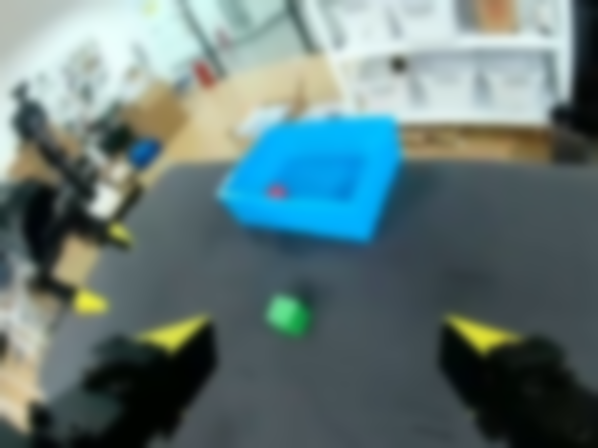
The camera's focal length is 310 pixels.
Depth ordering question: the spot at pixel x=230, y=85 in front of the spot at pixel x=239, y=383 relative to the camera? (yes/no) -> no
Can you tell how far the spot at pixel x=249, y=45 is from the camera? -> 343.4 centimetres
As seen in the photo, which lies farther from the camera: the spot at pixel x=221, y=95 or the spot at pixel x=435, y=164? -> the spot at pixel x=221, y=95
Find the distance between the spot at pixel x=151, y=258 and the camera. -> 55.1 centimetres
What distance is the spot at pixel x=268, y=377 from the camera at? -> 30.9 centimetres
